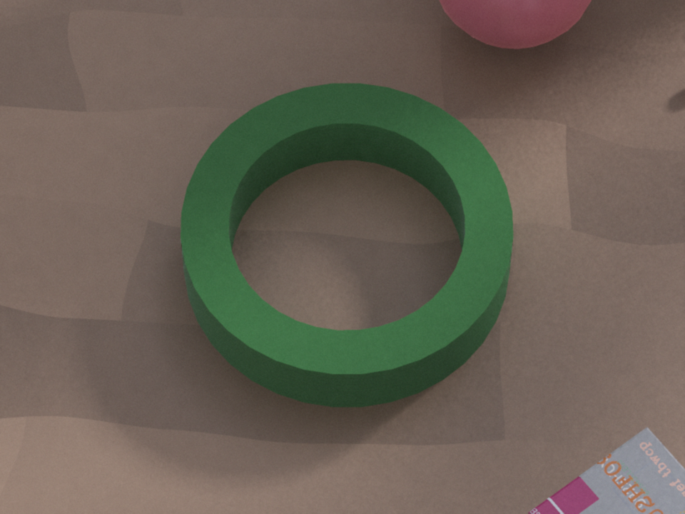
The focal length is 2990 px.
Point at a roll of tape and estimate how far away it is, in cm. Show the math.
Position in the image: (347, 135)
Endpoints: (181, 244), (511, 244)
Span in pixels = 511 - 181 = 330 px
Actual span ≈ 10.6 cm
Depth = focal length · actual span / span in pixels = 2990 · 10.6 / 330 = 96.0 cm
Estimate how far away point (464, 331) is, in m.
0.940
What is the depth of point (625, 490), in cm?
89.9
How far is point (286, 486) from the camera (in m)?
0.941
